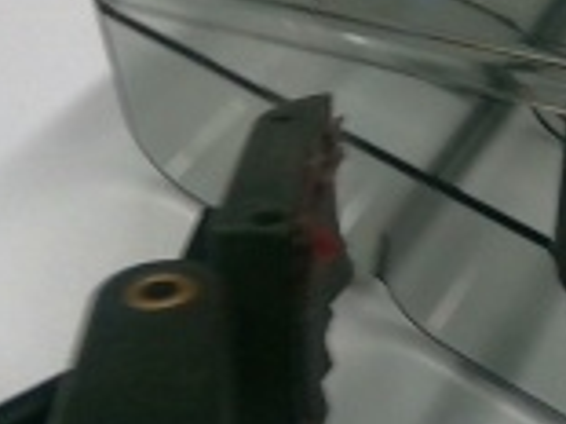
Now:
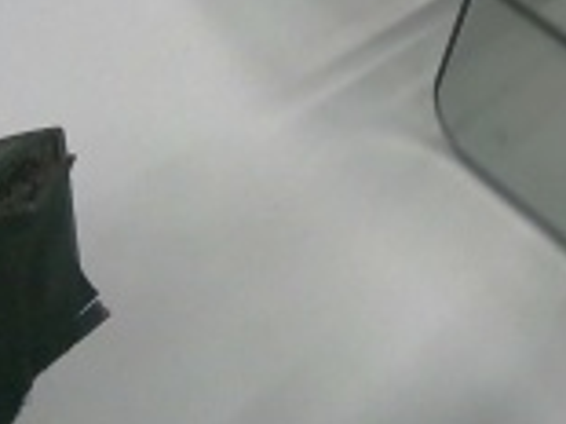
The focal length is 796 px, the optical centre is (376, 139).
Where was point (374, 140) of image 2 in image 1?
[89, 193]
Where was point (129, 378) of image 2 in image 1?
out of view
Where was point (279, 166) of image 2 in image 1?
out of view
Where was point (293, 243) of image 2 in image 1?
out of view
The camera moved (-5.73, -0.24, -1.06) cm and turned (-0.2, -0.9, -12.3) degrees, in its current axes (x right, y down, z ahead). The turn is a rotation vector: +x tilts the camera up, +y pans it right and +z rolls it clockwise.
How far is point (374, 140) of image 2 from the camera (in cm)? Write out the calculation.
Match in image 1: (89, 193)
Lens distortion: small
With the camera's turn undone = (89, 193) rotated by (0.2, 0.9, 12.3) degrees = (98, 129)
Parallax in x = 98 - 374 = -276 px
Pixels from centre = 98 - 376 = -278 px
Depth = (focal length · move right - pixels from centre · move ahead) / parallax = (796 · (-5.73) - (-278) · (-1.06)) / (-276) = (-4561.08 - 294.68) / (-276) = -4855.76 / (-276) = 17.6 cm
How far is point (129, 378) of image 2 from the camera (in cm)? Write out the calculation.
Match in image 1: out of view, so can't triangulate
Depth by eye ≈ 13.3 cm
